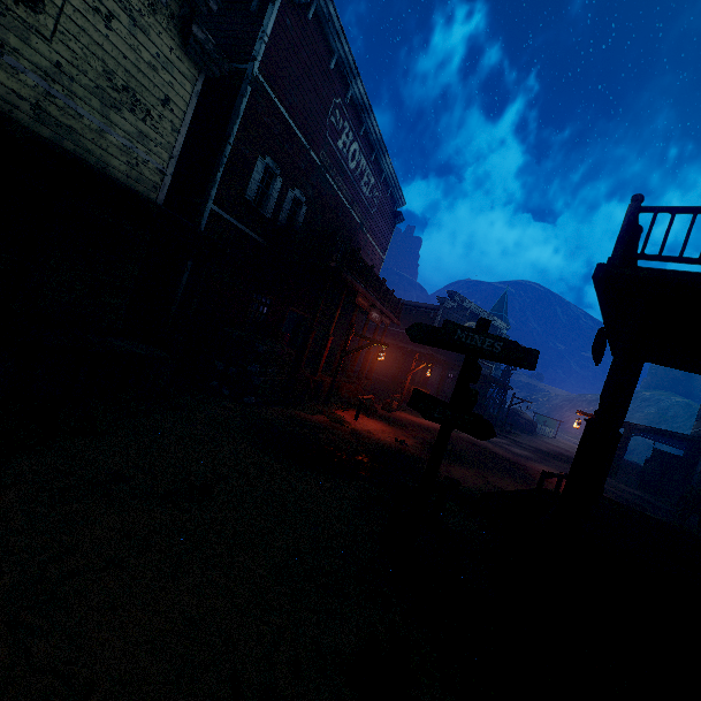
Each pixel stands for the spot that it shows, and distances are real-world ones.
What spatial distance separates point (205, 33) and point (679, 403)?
85.3m

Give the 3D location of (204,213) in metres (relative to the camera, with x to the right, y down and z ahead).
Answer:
(-4.10, -3.84, 10.41)

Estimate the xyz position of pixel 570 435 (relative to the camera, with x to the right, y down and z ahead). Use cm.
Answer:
(4210, 1635, 6986)

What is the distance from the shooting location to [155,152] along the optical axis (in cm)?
853

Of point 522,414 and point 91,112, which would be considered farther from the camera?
point 522,414

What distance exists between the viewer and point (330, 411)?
13303mm

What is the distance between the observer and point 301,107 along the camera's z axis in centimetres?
1274

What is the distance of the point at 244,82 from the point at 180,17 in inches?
97.3

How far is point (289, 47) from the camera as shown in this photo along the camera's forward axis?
11393 mm

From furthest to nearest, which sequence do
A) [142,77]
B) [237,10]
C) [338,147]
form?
[338,147], [237,10], [142,77]

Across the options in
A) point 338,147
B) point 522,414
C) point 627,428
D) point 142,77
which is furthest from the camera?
point 522,414

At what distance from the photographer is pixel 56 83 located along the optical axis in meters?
6.56

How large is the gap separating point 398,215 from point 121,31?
1935 centimetres

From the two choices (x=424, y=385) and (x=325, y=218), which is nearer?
(x=325, y=218)

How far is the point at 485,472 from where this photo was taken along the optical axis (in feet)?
40.2

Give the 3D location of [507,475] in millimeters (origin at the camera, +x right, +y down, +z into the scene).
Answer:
(5512, 4424, 12873)

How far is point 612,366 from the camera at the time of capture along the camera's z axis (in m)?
5.27

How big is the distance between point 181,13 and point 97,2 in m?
1.92

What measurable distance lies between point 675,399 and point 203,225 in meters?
86.9

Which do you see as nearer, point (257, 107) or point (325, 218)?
point (257, 107)

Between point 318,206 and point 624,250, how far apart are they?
1262cm

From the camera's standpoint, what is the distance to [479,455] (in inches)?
597

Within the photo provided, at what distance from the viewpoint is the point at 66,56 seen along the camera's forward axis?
655 centimetres
